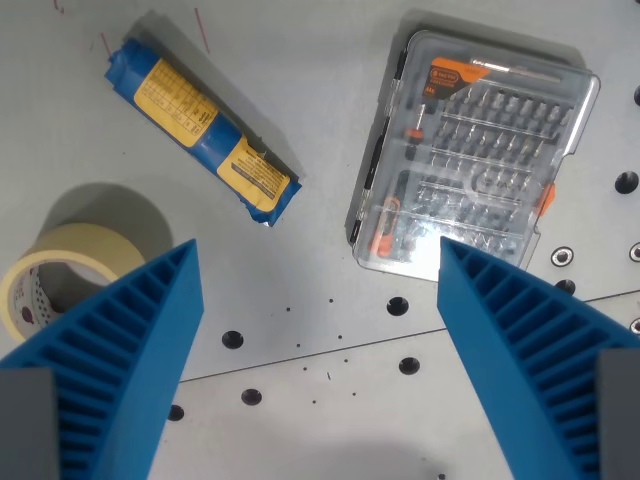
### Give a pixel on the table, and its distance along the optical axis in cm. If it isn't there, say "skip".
(299, 90), 42.3 cm

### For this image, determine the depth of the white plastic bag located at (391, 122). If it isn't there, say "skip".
skip

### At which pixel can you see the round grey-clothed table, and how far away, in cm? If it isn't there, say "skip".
skip

